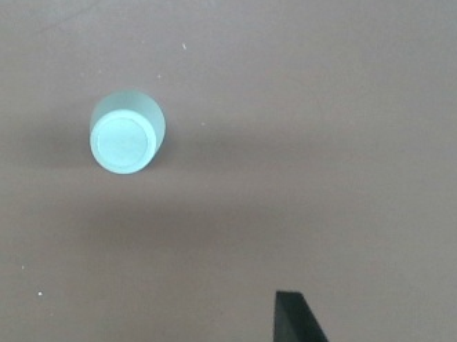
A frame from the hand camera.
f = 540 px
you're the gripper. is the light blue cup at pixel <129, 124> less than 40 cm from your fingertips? Yes.
